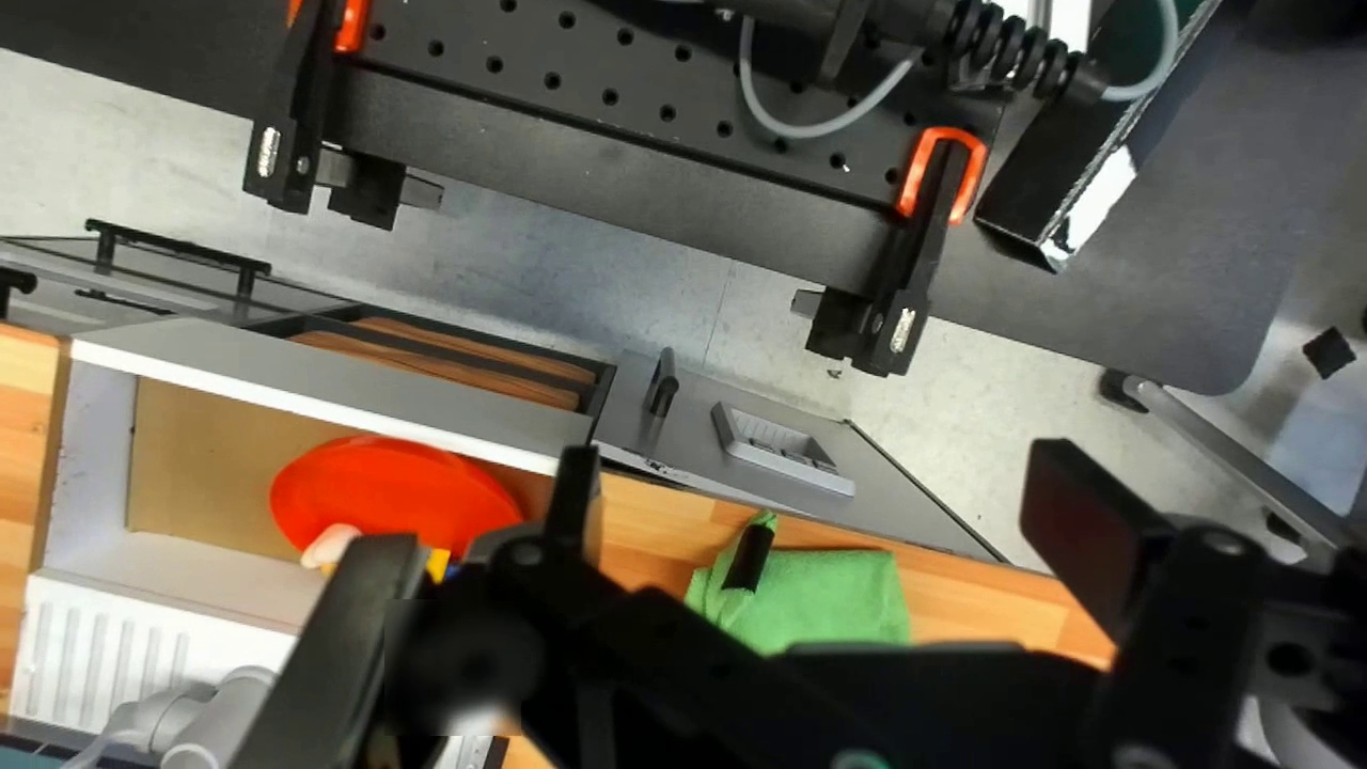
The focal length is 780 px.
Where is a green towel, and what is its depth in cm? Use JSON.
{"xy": [823, 599], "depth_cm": 50.9}
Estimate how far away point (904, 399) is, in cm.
109.7
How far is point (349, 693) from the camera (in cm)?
8.6
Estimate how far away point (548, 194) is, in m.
0.370
